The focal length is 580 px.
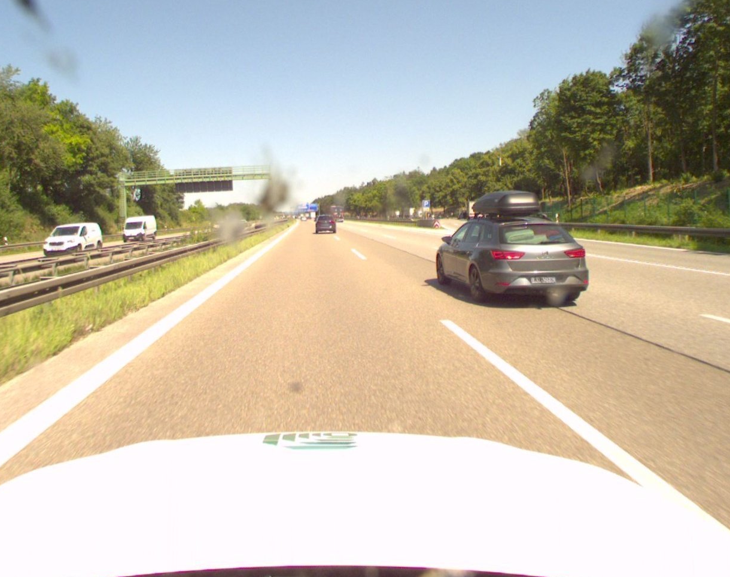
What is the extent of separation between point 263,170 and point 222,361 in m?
74.0

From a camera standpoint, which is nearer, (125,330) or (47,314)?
(47,314)

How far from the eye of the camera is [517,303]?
8.47 m

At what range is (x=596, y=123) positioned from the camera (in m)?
51.1

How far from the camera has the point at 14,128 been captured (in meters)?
49.9

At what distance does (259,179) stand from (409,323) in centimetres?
7176

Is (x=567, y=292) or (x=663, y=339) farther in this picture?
(x=567, y=292)

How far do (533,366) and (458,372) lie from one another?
0.77 meters

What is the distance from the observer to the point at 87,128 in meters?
64.8

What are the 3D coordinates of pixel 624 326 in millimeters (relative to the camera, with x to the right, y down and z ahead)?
(3413, 454, 8388)

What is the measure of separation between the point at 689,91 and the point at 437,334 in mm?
51997

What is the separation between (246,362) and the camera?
6.40 m

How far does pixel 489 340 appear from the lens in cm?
753

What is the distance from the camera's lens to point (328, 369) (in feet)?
19.7

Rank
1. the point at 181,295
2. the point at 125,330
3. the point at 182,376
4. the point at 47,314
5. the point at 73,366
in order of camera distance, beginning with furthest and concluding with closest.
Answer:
the point at 181,295 → the point at 125,330 → the point at 47,314 → the point at 73,366 → the point at 182,376

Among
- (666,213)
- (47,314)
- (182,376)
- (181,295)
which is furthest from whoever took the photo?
(666,213)

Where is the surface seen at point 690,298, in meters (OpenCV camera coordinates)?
(5.61, 0.11, 11.02)

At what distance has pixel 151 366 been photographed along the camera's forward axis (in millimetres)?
6211

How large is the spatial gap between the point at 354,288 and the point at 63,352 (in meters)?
7.15

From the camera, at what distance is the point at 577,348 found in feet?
23.5

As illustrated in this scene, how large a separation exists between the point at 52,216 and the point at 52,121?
33.8 ft

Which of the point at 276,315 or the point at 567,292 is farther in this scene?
the point at 276,315

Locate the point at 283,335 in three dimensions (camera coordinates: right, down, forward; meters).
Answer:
(-1.14, 0.60, 7.82)
